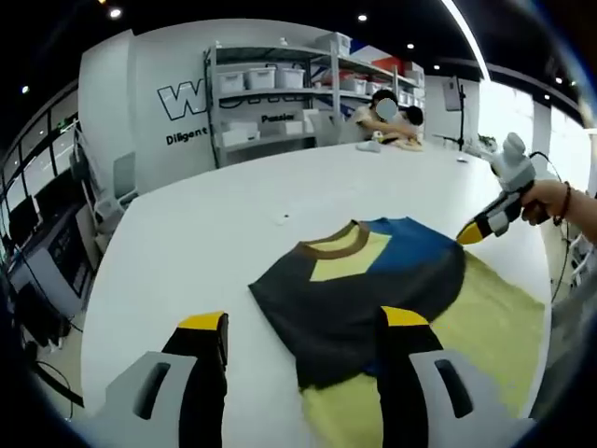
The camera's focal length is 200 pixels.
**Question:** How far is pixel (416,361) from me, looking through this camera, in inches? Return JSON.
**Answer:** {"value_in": 2.2}

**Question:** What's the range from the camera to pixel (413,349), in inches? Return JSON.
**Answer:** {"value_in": 2.5}

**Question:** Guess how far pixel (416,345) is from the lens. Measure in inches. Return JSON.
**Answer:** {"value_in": 2.6}

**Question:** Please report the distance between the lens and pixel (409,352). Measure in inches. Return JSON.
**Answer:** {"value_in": 2.5}

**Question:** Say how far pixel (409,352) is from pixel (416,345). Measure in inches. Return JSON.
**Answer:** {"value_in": 0.2}

